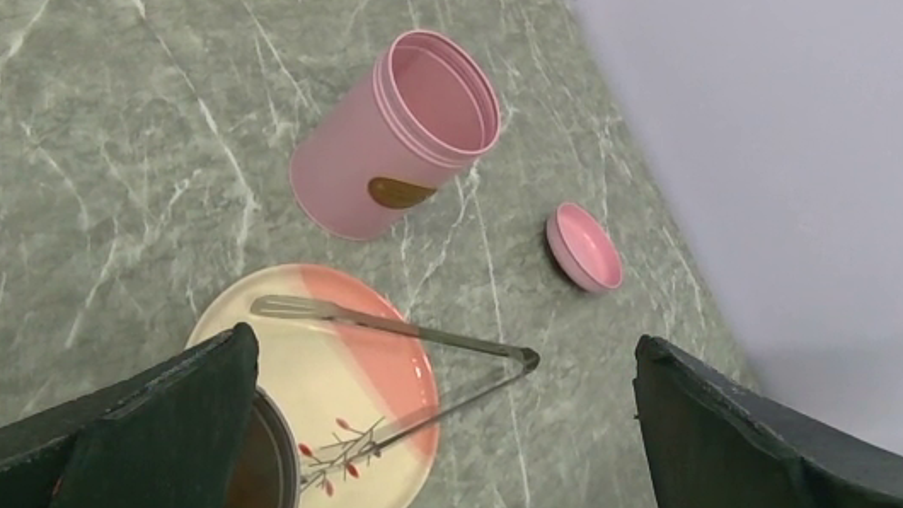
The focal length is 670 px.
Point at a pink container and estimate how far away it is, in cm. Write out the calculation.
Location: (425, 92)
Opposite edges: (316, 220), (474, 62)
Span in pixels = √((474 - 316)² + (220 - 62)²) = 223 px
Physical span ≈ 18.4 cm
Distance = focal length × physical span / span in pixels = 670 × 18.4 / 223 = 55.3 cm
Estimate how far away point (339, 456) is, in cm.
48.9
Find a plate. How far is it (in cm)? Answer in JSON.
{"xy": [338, 379], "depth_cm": 51.3}
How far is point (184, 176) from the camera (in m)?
0.505
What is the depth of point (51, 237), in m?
0.429
